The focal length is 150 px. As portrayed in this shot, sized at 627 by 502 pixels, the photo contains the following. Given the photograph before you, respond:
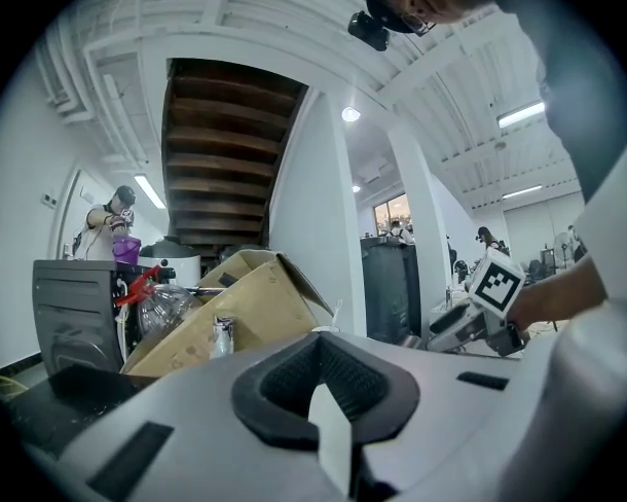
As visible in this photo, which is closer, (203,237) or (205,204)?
(205,204)

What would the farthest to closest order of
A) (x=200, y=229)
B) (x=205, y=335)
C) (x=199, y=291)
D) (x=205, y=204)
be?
(x=200, y=229), (x=205, y=204), (x=199, y=291), (x=205, y=335)

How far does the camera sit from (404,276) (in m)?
1.17

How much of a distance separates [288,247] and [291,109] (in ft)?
4.66

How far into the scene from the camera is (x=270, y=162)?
1605 millimetres

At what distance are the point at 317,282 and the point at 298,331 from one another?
716 millimetres

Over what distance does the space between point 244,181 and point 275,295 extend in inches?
70.53

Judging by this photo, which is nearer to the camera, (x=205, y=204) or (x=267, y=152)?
(x=267, y=152)

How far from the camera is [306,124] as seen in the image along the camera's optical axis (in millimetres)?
1334

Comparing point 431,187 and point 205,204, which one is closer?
point 431,187

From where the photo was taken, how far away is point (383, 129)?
4.539 feet

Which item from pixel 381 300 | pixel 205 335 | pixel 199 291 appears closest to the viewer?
pixel 205 335

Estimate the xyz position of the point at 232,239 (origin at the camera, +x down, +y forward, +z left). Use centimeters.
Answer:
(-17.7, 215.5, 120.0)

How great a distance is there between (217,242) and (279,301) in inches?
84.50

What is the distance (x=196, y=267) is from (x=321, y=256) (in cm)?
103.0

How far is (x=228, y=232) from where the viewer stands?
2.11 m

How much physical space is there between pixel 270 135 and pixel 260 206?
0.90m

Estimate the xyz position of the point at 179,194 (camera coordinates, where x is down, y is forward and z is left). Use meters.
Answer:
(-0.668, 1.452, 1.595)

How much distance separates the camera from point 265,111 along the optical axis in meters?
1.19

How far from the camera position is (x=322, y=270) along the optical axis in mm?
1036

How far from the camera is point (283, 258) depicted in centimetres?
36.6

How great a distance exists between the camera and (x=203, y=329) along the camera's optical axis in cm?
28.3

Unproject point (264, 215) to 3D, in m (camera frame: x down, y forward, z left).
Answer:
(-0.475, 1.994, 0.653)
